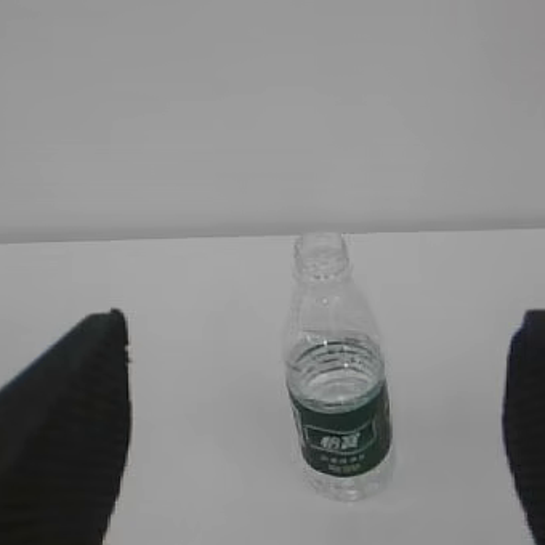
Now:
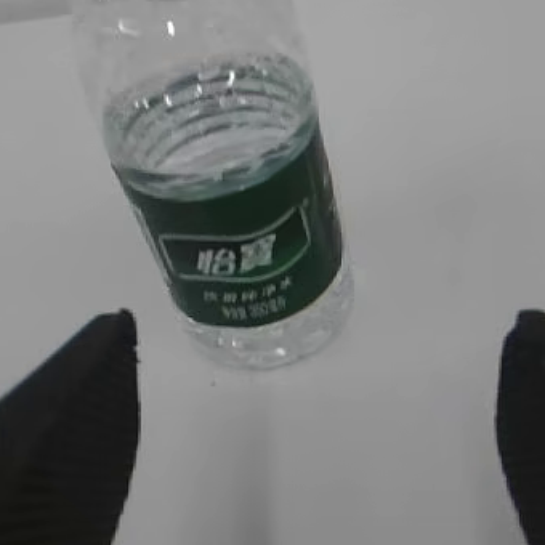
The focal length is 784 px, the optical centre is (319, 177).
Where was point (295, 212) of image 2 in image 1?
[370, 422]
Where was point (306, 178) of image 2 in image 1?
[377, 406]
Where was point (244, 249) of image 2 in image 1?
[344, 438]
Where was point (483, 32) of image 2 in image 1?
[495, 298]
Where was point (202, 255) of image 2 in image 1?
[324, 438]
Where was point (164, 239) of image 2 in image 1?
[307, 427]
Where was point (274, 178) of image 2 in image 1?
[363, 407]
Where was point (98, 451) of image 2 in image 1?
on the gripper
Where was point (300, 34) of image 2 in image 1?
[380, 281]
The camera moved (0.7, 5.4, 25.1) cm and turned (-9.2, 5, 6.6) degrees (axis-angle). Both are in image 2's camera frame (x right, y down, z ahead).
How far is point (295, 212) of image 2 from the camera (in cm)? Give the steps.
Match in image 1: (370, 422)
Lens distortion: small
Without the rotation = (370, 422) rotated by (9.2, -5, -6.6) degrees = (321, 286)
Parallax in y = 286 - 212 = 74 px
Pixels from centre = 286 - 177 = 109 px
Depth = (focal length × move down - pixels from centre × move ahead) / parallax = (784 × 5.4 - 109 × 25.1) / 74 = (4233.6 - 2735.9) / 74 = 1497.7 / 74 = 20.2 cm
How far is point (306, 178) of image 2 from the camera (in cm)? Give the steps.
Match in image 1: (377, 406)
Lens distortion: small
Without the rotation = (377, 406) rotated by (9.2, -5, -6.6) degrees = (326, 270)
Parallax in y = 270 - 178 = 92 px
Pixels from centre = 270 - 177 = 93 px
Depth = (focal length × move down - pixels from centre × move ahead) / parallax = (784 × 5.4 - 93 × 25.1) / 92 = (4233.6 - 2334.3) / 92 = 1899.3 / 92 = 20.6 cm
